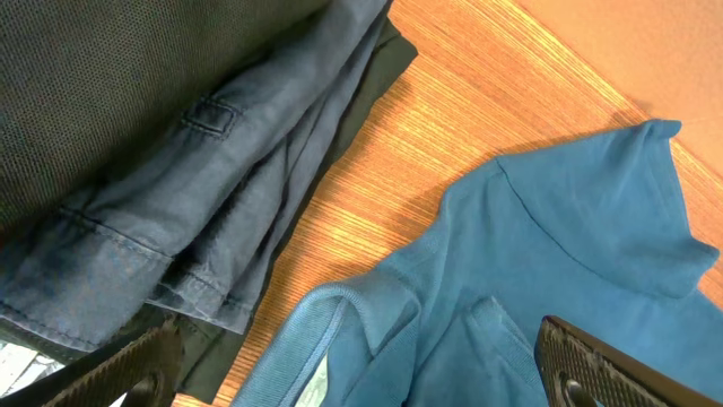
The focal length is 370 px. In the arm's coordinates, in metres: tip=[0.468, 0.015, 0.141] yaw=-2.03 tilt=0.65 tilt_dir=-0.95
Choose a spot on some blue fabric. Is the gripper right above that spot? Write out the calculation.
Blue fabric: pixel (558, 239)
Spot straight below the gripper: (280, 279)
Error right in the picture ≈ 0.232 m
Error up in the picture ≈ 0.030 m
Picture right, in the arm's axes = (cos(yaw), sin(yaw)) = (cos(-2.03), sin(-2.03)) = (-0.443, -0.896)
Picture up, in the arm's axes = (-sin(yaw), cos(yaw)) = (0.896, -0.443)
Move = error right × picture right + error up × picture up = 0.232 × (-0.443, -0.896) + 0.030 × (0.896, -0.443) = (-0.076, -0.221) m
Goal = tip + move = (0.468, 0.015) + (-0.076, -0.221) = (0.392, -0.206) m
Distance to move = √((-0.076)² + (-0.221)²) = 0.234 m
Lined up (within 0.02 m)? 0.234 ≥ 0.02, so no
